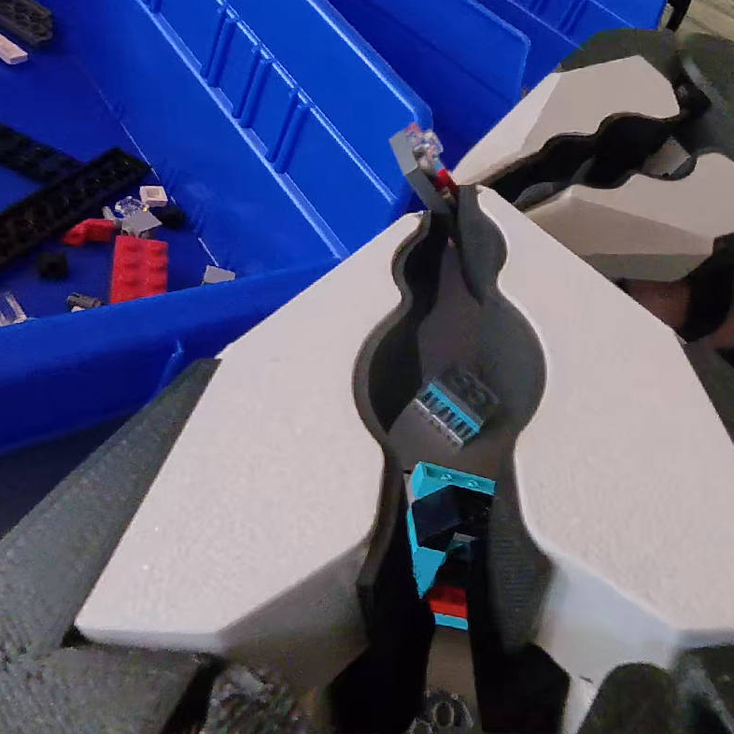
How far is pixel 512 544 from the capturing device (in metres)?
0.07

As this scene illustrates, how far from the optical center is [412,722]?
0.19 meters

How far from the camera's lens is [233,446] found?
8.6cm

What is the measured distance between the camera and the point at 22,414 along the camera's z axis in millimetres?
174

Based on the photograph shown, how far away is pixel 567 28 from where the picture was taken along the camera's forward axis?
0.44 metres

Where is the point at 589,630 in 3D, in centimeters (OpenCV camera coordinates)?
(2.0, 2.3, 6.9)

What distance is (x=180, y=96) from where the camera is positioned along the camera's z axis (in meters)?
0.27

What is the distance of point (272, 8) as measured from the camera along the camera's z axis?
22.8cm

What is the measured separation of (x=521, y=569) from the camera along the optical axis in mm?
73

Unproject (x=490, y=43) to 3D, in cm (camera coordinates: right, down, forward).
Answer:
(4.8, -12.3, 26.8)

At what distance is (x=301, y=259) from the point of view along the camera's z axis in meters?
0.24

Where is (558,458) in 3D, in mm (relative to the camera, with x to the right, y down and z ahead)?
(21, 9, 80)
